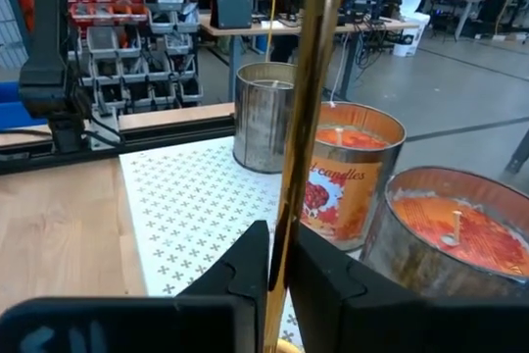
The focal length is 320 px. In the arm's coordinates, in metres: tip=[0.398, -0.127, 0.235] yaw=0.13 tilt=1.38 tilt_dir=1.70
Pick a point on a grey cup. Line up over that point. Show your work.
Grey cup: at (268, 116)
Where the gripper would land: below the image
Offset right in the image ≈ 0.012 m
Offset up in the image ≈ 0.185 m
Image right, in the arm's axes = (cos(yaw), sin(yaw)) = (cos(0.13), sin(0.13)) = (0.992, 0.130)
Image up, in the arm's axes = (-sin(yaw), cos(yaw)) = (-0.130, 0.992)
Move = offset right × image right + offset up × image up = 0.012 × (0.992, 0.130) + 0.185 × (-0.130, 0.992) = (-0.012, 0.185) m
New position = tip + move = (0.398, -0.127) + (-0.012, 0.185) = (0.386, 0.058) m
Distance to move = √((-0.012)² + 0.185²) = 0.185 m
Already lined up (within 0.02 m)? 0.185 ≥ 0.02, so no
